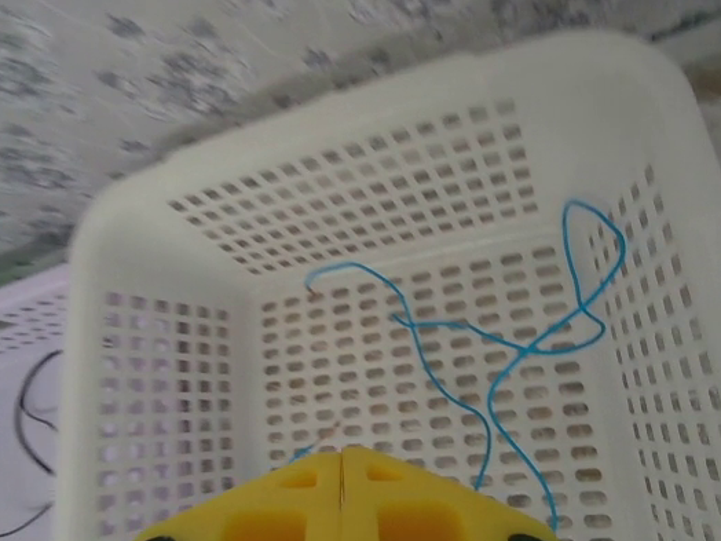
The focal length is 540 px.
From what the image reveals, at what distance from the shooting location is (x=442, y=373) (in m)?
0.275

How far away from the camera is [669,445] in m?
0.196

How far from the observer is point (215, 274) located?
0.302 m

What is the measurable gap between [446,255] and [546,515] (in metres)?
0.132

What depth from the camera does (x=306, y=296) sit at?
314 mm

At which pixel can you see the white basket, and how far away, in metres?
(154, 398), 0.263 metres

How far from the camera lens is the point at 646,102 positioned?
0.175 metres

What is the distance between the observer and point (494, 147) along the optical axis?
227 millimetres

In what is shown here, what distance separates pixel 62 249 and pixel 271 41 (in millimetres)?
253

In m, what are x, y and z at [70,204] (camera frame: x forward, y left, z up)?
(0.336, 0.187, 0.043)

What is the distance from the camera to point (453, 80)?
0.660 feet

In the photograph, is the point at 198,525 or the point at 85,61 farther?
the point at 85,61

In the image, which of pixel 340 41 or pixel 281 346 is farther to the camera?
pixel 281 346

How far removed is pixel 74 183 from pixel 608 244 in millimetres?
293

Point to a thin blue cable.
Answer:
[519, 348]

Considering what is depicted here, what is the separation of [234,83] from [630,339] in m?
0.214

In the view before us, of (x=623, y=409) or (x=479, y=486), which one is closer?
(x=623, y=409)

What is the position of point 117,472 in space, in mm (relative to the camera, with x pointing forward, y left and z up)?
(239, 111, -93)

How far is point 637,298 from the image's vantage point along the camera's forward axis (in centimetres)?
20.6
